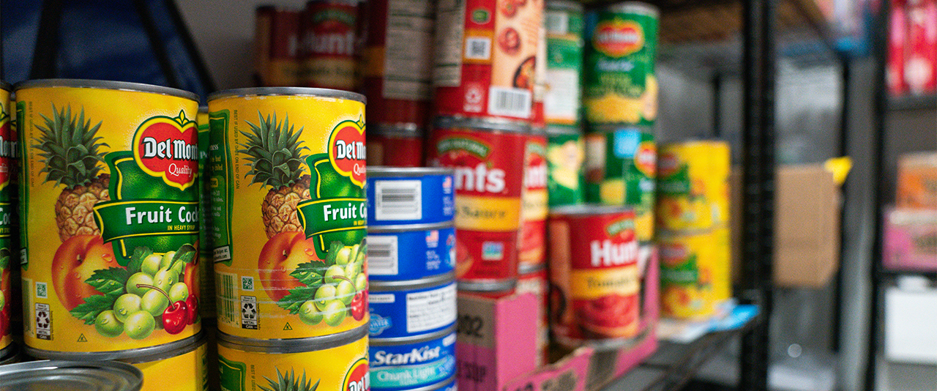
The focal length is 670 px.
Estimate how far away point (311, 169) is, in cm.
29.6
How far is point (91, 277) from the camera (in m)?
0.275
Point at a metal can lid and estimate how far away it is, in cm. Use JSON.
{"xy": [105, 86], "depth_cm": 27.3}
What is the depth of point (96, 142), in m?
0.273
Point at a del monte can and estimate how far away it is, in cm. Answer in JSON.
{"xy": [107, 214], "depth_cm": 27.5}
